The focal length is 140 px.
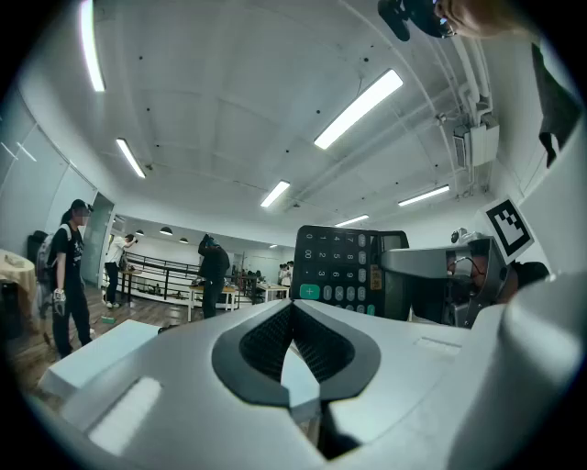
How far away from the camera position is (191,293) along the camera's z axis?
227.6 cm

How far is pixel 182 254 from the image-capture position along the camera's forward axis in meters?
6.190

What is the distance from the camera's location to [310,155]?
2668 mm

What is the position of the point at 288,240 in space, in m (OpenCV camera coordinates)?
(-0.174, 0.282, 4.870)

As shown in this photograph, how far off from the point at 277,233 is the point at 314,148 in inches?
116.51

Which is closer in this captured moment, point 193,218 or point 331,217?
point 193,218

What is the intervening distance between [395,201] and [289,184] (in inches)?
131.75

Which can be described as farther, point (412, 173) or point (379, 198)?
point (379, 198)

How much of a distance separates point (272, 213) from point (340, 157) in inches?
113.83

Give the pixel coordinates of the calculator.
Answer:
(341, 267)

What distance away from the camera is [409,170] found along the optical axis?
241.8 centimetres

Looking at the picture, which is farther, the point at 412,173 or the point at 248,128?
the point at 412,173

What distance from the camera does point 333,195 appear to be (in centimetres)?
378.3

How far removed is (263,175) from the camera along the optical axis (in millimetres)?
3393

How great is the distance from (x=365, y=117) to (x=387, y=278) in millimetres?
2708

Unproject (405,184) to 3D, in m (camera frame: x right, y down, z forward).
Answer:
(2.829, -1.234, 2.813)

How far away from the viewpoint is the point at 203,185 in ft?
11.986

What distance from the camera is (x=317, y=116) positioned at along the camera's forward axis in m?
1.831
